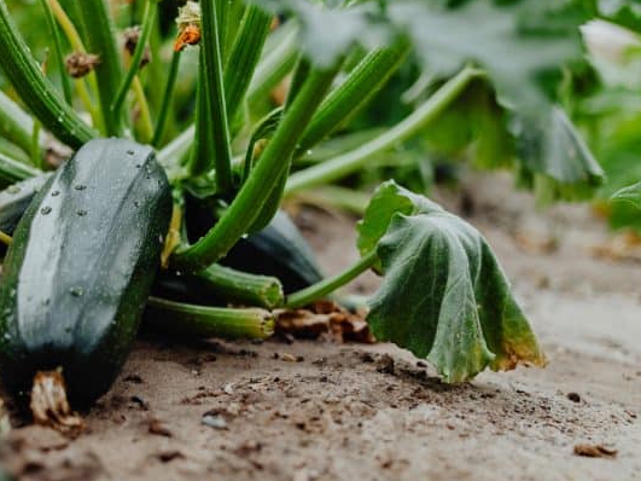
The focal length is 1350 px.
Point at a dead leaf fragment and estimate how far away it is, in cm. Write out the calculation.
Position in the image: (325, 323)
Edges: (278, 318), (369, 330)
Size in the image = √((369 - 278)² + (330 - 318)²) = 92 px
Physical size ≈ 7.0 cm
Distance from the camera = focal length · physical size / size in the image = 1350 · 7.0 / 92 = 102.7 cm
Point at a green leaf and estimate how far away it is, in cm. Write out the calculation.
Position in the image: (443, 291)
Edges: (376, 197), (503, 369)
Size in the image = √((503 - 376)² + (369 - 197)²) = 214 px
Physical size ≈ 13.8 cm
Distance from the camera = focal length · physical size / size in the image = 1350 · 13.8 / 214 = 87.1 cm
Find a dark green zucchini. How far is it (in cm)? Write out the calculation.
Position in the image: (83, 270)
Edges: (25, 390), (129, 142)
Size in the image = √((129 - 25)² + (390 - 142)²) = 269 px
Physical size ≈ 16.2 cm
Distance from the camera = focal length · physical size / size in the image = 1350 · 16.2 / 269 = 81.3 cm
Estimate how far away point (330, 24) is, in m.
0.659
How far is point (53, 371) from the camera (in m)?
0.765
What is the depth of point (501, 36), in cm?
64.8
